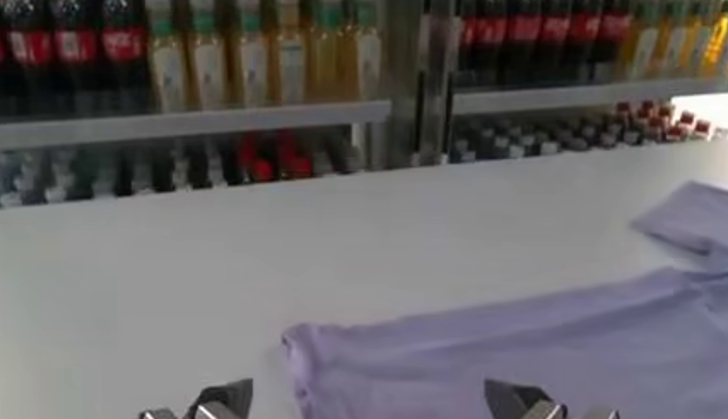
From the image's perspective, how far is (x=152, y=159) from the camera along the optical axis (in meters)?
1.22

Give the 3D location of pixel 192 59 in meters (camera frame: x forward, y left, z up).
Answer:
(0.993, 0.302, 0.261)

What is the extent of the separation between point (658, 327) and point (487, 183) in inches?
9.23

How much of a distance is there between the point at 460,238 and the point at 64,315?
11.88 inches

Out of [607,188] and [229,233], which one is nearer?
[229,233]

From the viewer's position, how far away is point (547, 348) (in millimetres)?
350

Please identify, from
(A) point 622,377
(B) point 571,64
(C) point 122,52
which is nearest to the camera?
(A) point 622,377

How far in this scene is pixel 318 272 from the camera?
1.362 ft

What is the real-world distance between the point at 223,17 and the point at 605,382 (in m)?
0.90

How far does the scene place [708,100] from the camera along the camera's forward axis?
162.8 centimetres

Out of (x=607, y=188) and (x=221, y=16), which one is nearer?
(x=607, y=188)

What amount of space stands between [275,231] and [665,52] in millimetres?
1155

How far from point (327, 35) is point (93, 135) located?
0.45 m

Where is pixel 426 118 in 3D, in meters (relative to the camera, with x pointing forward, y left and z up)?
(1.045, -0.111, 0.161)

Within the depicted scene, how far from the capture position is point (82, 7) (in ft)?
3.00

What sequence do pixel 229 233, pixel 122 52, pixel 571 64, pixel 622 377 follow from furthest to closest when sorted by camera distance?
pixel 571 64, pixel 122 52, pixel 229 233, pixel 622 377

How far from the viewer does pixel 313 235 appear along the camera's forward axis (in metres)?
0.47

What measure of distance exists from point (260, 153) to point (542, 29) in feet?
2.06

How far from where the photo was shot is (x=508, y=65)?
120.3cm

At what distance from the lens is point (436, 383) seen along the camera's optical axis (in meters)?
0.32

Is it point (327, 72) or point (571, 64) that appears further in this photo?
point (571, 64)

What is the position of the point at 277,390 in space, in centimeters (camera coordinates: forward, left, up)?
(30.6, 4.8, -10.1)

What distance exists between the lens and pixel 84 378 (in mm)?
306
